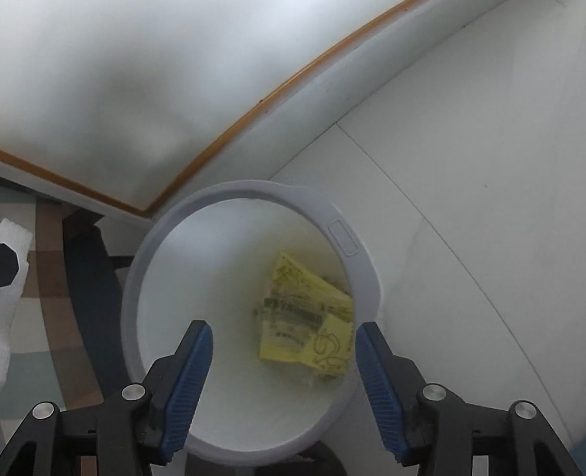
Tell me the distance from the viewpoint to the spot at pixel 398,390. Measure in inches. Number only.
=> 3.1
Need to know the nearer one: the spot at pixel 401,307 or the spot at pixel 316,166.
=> spot at pixel 401,307
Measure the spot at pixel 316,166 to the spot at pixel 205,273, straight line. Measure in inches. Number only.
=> 9.5
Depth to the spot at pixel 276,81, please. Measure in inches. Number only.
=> 13.7
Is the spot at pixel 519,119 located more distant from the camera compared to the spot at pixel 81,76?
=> yes
